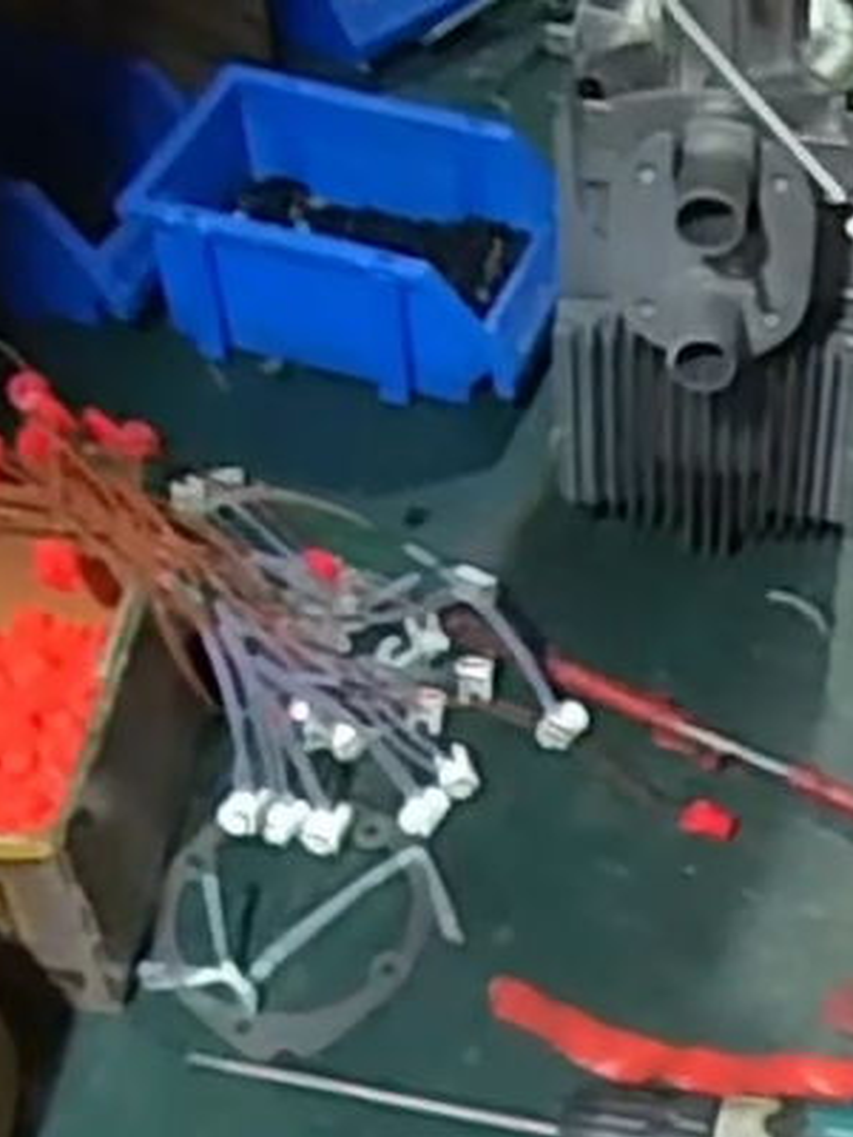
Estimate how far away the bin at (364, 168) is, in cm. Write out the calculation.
Opposite edges: (118, 198), (553, 293)
Physical size ≈ 20.0 cm
Size in the image = √((553 - 118)² + (293 - 198)²) = 445 px
Focal length ≈ 1940 px
Distance from the camera = focal length × physical size / size in the image = 1940 × 20.0 / 445 = 87.2 cm
